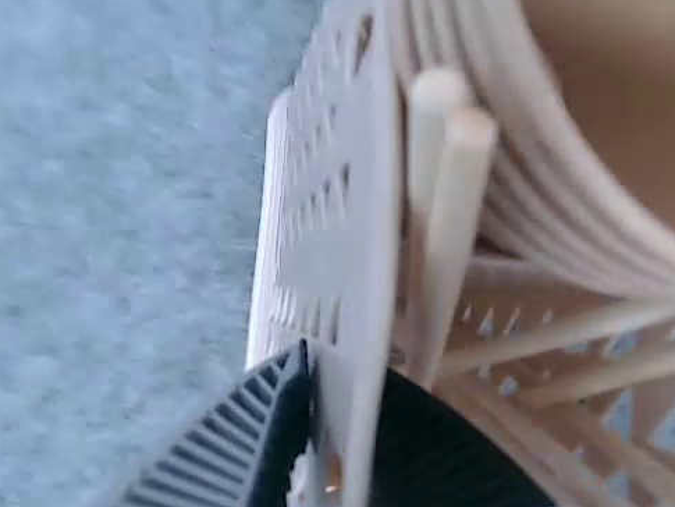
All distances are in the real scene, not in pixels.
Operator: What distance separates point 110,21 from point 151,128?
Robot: ~1.7 inches
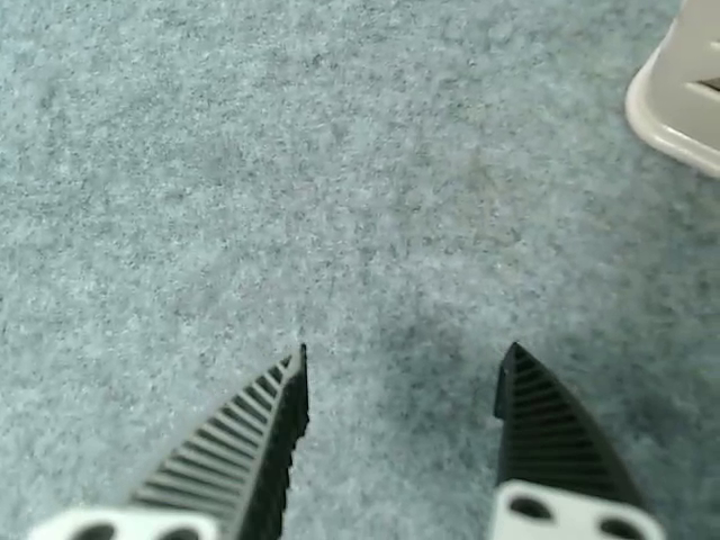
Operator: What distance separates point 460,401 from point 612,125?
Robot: ~3.8 inches
